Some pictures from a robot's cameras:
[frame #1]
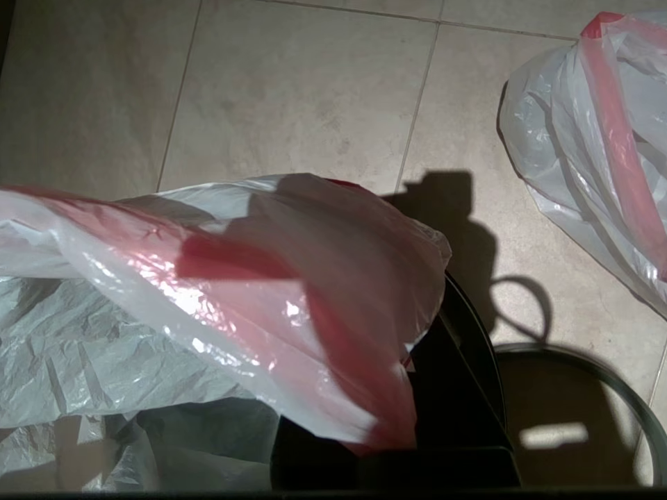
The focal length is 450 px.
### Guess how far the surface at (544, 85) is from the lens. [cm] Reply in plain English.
That's 37.5 cm.

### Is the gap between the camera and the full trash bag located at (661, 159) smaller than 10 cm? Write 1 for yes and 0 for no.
0

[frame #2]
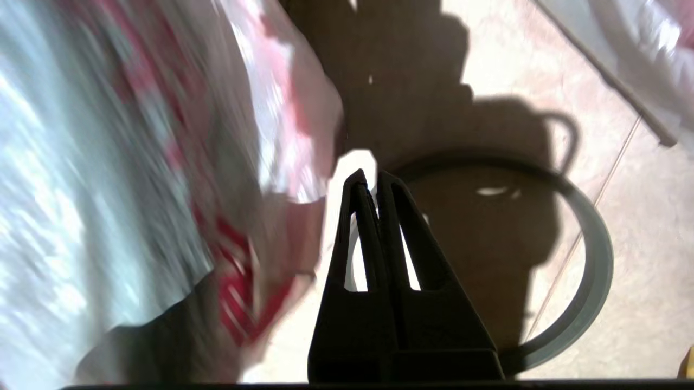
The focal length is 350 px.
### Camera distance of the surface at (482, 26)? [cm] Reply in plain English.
Approximately 27.4 cm.

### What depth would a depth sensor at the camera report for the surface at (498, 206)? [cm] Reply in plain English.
Close to 32.4 cm.

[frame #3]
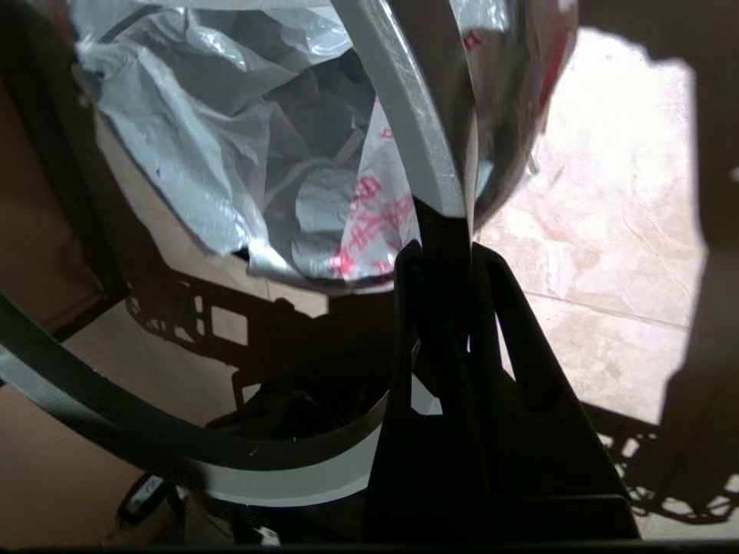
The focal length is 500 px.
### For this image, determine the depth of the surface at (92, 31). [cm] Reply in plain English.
Depth: 26.9 cm.

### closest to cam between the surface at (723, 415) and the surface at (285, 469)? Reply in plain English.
Going with the surface at (285, 469).

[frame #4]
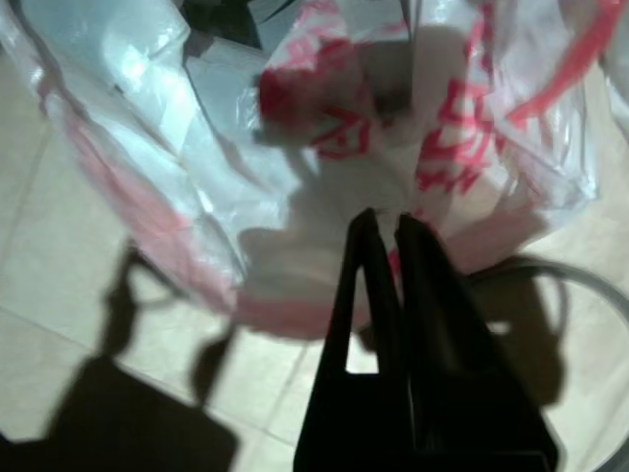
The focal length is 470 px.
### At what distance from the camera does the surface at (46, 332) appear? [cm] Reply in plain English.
46.8 cm or so.

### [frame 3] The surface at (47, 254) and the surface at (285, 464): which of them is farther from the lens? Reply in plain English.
The farther one is the surface at (47, 254).

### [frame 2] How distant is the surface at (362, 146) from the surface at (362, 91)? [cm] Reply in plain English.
approx 4.9 cm

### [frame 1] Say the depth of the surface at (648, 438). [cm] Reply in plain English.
Roughly 45.1 cm.

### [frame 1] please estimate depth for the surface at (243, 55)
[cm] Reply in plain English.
54.1 cm, roughly.

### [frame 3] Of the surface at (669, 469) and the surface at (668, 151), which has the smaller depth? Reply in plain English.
The surface at (668, 151) is closest.

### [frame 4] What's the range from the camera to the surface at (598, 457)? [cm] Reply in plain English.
I'd say 44.0 cm.

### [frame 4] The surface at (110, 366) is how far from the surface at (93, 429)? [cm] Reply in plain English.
It comes to 7.2 cm.

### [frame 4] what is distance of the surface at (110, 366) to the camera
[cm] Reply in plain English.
Roughly 46.5 cm.

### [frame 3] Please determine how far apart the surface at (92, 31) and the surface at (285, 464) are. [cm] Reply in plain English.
Just about 23.9 cm.

